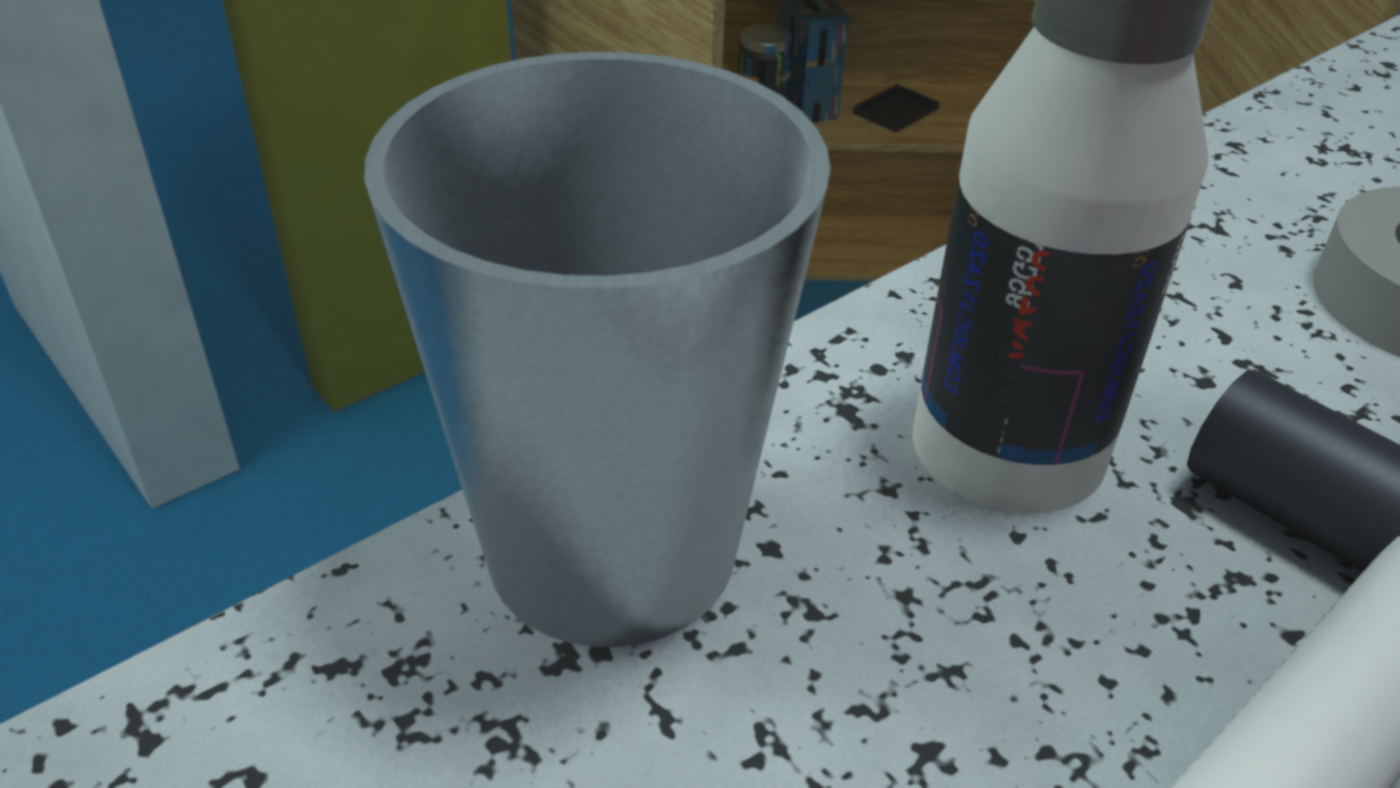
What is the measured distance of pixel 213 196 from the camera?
2.017 metres

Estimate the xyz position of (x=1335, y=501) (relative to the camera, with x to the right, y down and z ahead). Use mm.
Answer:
(131, 22, 255)

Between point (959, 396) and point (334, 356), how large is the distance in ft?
4.617

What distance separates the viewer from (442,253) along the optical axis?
181mm

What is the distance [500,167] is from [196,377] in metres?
1.310

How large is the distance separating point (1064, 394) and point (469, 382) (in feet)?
0.408

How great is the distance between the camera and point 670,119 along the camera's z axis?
0.769 ft

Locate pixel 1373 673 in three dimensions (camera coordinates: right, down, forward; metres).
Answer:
(0.116, 0.048, 0.214)

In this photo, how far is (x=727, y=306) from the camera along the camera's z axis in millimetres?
186

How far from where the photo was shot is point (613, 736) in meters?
0.230

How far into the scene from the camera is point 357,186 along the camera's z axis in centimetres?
146.3

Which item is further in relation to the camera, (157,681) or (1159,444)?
(1159,444)

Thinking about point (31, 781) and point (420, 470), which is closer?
point (31, 781)

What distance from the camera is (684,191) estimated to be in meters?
0.241

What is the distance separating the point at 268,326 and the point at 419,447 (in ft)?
1.160

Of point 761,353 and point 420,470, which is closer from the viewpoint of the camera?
point 761,353

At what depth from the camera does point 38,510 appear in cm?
148.0
